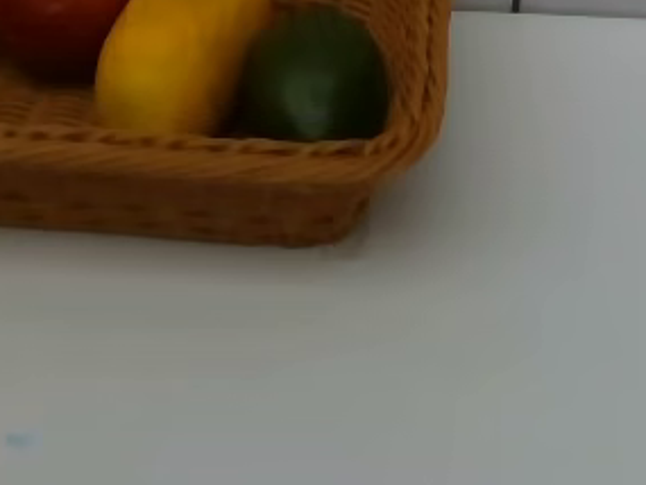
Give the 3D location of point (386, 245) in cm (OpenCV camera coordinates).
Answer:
(2.6, 0.1, 56.4)

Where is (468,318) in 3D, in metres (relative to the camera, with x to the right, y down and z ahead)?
(0.056, 0.029, 0.534)

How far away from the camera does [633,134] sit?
0.62m

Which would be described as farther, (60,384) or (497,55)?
(497,55)

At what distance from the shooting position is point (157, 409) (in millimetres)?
496

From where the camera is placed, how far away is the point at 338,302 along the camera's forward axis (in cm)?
53.9

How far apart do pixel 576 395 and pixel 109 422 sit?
0.560 feet

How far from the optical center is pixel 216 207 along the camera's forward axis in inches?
21.21

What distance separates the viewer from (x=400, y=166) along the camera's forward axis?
0.51 m

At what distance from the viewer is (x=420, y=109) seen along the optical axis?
1.727 feet

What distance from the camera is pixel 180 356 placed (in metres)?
0.52

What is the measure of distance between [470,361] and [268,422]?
81mm

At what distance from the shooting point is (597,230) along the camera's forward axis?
57.4 centimetres

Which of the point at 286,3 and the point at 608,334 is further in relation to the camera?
the point at 286,3

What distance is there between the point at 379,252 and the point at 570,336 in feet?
0.28

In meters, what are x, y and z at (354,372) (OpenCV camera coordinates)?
(0.012, 0.048, 0.511)

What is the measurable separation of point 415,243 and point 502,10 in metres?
0.19

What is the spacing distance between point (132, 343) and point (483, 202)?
0.16 metres

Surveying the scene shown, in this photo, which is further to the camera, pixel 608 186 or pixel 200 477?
pixel 608 186

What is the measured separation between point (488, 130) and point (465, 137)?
1.1 cm

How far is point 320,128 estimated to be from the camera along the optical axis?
53.4 centimetres
